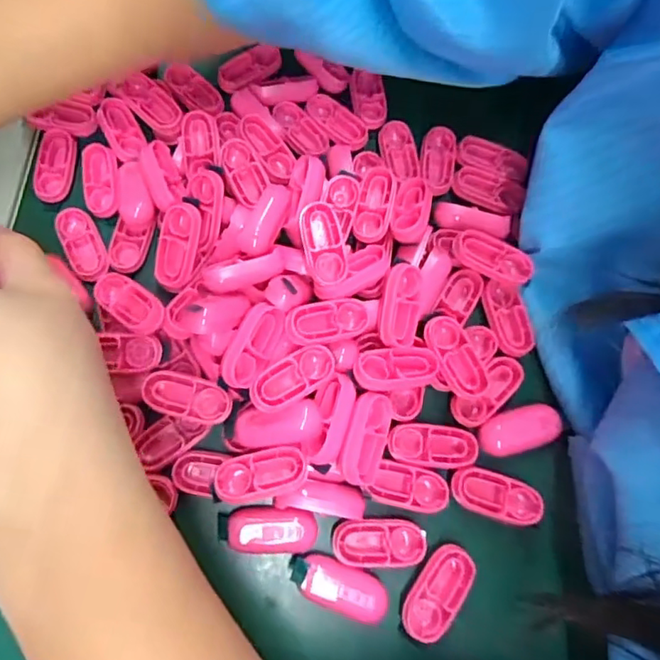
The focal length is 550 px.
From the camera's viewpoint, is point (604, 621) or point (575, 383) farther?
point (575, 383)

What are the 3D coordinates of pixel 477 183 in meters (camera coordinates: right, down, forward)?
(0.068, -0.070, 0.259)

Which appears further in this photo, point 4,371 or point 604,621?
point 604,621

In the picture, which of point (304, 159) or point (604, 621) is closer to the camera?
point (604, 621)

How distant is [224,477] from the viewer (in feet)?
0.69

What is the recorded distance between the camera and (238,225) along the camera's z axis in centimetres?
21.8

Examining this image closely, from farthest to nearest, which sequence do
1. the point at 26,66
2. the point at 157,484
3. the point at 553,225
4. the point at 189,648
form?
1. the point at 553,225
2. the point at 157,484
3. the point at 26,66
4. the point at 189,648

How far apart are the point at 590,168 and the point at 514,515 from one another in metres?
0.14

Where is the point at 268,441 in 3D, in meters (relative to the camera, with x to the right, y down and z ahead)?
(-0.024, 0.040, 0.211)

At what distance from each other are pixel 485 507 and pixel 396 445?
4.0cm

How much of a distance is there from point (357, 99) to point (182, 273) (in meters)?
0.12

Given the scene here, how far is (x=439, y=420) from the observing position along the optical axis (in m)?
0.24

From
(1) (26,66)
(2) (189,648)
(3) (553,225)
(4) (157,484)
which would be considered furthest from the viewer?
(3) (553,225)

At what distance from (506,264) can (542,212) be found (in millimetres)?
26

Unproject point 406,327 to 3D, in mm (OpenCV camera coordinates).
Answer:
(29, -2, 226)

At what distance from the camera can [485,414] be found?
23.7 cm

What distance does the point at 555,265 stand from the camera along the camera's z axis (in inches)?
9.67

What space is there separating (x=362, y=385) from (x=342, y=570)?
0.218 ft

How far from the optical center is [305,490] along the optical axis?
0.22 metres

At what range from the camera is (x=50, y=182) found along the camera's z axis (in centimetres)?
23.1

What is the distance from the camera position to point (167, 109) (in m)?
0.24

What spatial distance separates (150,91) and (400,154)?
4.68 inches

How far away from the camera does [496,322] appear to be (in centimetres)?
24.5
